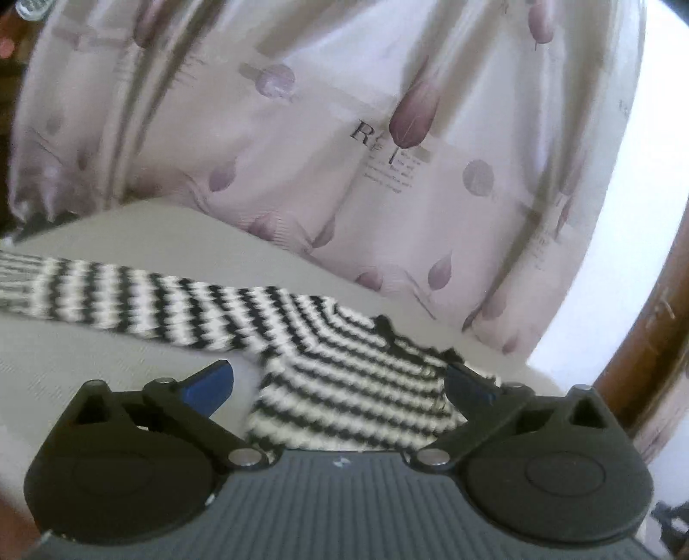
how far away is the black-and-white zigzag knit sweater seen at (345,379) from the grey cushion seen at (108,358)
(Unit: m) 0.261 m
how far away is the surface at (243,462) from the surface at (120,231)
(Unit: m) 0.495 m
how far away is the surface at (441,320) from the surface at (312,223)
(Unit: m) 0.385 m
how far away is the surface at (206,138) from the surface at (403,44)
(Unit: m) 0.440 m
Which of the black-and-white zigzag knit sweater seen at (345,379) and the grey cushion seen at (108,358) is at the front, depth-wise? The grey cushion
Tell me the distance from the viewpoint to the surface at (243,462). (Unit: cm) 6.1 cm
